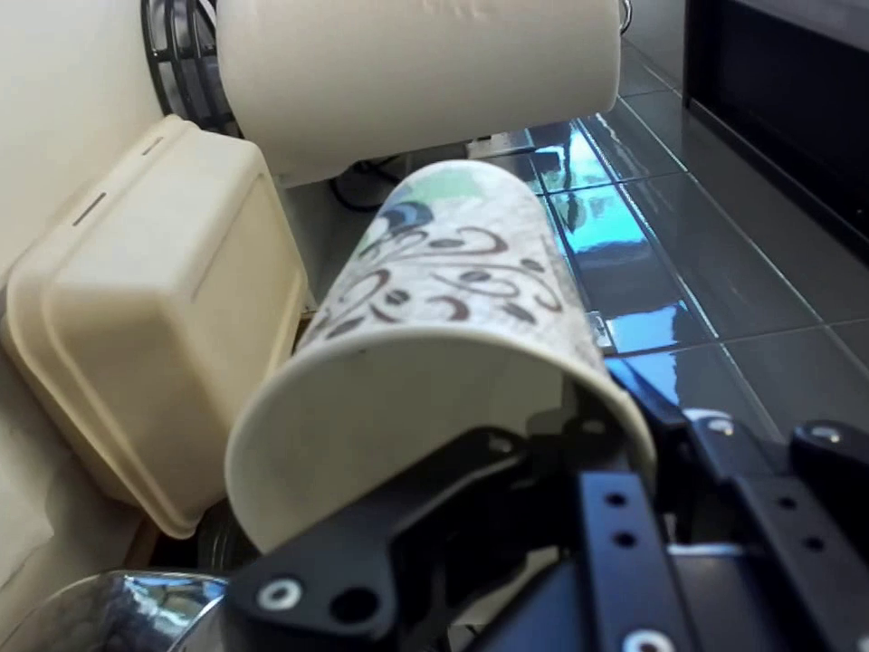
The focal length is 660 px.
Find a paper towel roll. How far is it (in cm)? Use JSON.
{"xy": [359, 78], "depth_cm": 46.5}
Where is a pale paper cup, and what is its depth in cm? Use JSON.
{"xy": [476, 313], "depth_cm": 12.2}
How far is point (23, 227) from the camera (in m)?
0.298
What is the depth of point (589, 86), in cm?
48.3
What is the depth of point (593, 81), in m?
0.479
